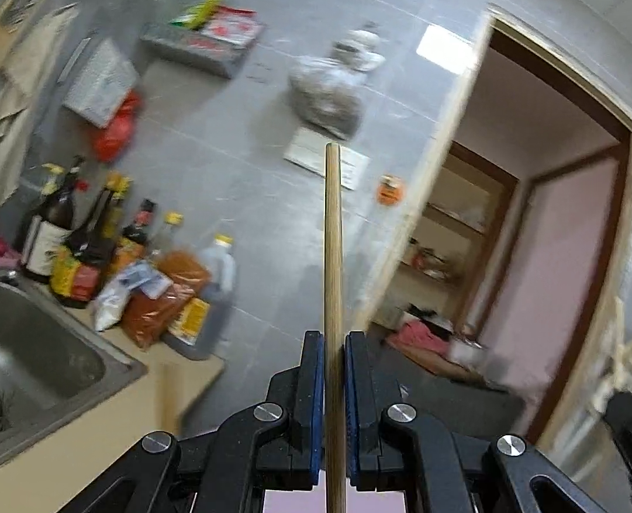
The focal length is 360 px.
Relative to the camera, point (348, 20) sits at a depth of 79.6 cm.
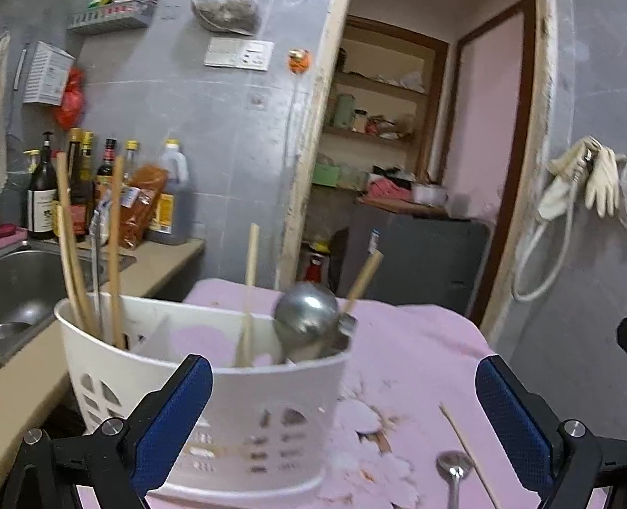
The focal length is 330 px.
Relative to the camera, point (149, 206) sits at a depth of 67.9 cm.
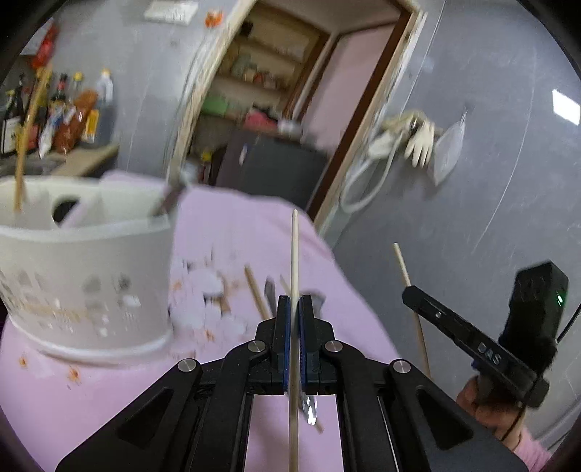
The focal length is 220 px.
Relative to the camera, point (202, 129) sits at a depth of 169.8 cm.
